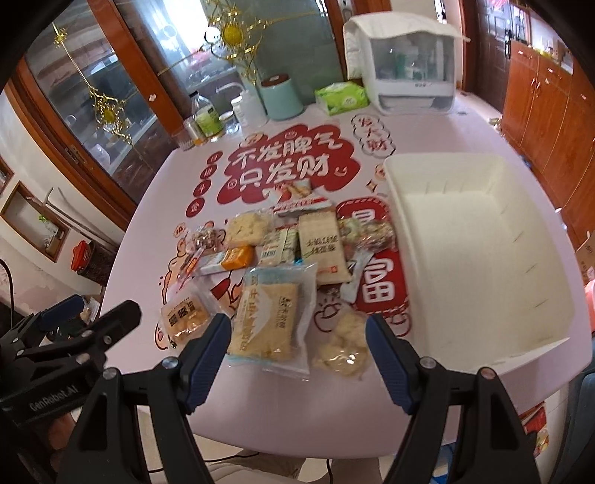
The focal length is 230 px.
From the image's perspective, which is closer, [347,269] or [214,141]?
[347,269]

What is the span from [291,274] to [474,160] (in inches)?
13.78

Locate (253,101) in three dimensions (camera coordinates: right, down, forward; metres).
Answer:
(-0.135, -0.460, 0.553)

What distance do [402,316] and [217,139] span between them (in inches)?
29.05

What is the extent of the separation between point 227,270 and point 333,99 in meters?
0.519

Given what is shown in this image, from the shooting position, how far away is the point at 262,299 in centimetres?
28.8

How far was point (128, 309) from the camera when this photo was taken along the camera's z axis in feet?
0.366

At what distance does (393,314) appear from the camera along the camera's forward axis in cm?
27.2

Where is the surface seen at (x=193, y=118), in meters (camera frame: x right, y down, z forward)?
(-0.348, -0.455, 0.594)

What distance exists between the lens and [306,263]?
305 millimetres

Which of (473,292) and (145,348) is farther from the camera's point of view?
(145,348)

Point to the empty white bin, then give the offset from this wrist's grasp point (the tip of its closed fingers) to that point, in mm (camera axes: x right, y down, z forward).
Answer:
[480,238], offset (289, -64, 148)

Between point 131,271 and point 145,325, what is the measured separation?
178 millimetres

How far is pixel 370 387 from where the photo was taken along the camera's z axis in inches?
9.25

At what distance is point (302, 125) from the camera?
0.558 meters

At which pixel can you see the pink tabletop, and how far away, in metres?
(434, 134), 0.420 metres

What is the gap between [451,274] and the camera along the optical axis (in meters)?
0.270

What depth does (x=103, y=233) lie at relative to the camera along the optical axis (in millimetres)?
1181

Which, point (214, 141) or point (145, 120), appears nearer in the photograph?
point (214, 141)
